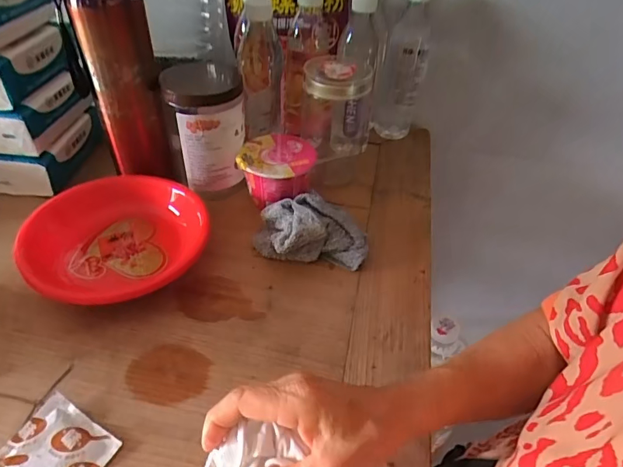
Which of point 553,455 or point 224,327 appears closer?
point 553,455

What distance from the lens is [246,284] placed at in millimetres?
486

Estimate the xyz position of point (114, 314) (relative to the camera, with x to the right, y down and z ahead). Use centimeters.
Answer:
(-20.1, 8.3, 44.9)

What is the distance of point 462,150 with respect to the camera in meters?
0.800

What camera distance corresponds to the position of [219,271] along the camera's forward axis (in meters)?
0.497

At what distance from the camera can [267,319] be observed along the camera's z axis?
0.453m

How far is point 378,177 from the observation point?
25.64 inches

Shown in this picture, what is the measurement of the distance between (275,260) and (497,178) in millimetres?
509

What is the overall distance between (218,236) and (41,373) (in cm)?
22.3

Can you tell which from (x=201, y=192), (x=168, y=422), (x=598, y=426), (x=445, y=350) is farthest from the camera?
(x=445, y=350)

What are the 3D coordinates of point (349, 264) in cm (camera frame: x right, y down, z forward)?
(4.4, 3.6, 50.5)

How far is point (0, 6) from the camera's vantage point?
0.479m

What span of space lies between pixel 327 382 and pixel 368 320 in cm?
18.9

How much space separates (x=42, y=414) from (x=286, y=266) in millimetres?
266

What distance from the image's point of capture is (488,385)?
314 mm

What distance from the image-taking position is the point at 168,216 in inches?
20.79

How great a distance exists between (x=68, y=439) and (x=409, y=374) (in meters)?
0.296

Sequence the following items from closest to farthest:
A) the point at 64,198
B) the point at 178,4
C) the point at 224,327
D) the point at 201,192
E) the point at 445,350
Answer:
the point at 224,327 → the point at 64,198 → the point at 201,192 → the point at 178,4 → the point at 445,350

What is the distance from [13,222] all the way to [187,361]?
309 millimetres

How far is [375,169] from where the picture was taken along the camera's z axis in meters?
0.663

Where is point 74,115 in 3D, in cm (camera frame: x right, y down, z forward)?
(-32.4, -16.1, 60.1)

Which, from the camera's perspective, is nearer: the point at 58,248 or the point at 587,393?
the point at 587,393

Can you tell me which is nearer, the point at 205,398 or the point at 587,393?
the point at 587,393
